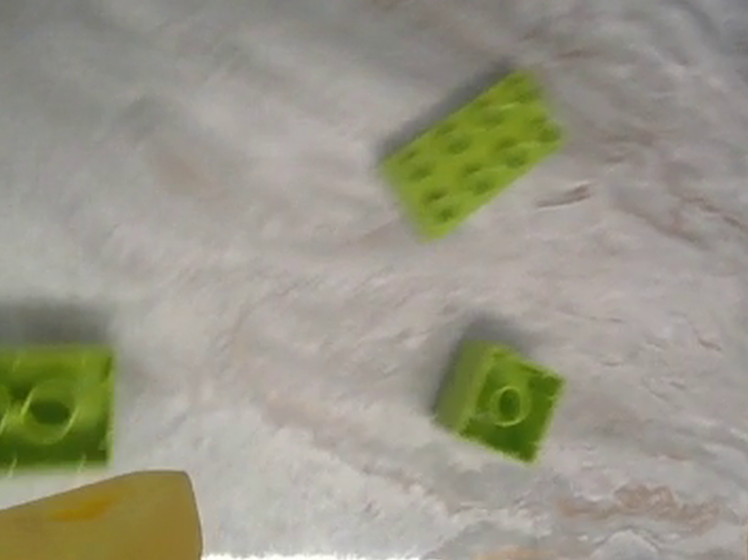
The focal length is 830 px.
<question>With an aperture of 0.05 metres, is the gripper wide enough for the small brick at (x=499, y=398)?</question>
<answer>yes</answer>
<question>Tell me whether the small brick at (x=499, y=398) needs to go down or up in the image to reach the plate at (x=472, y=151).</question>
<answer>up</answer>
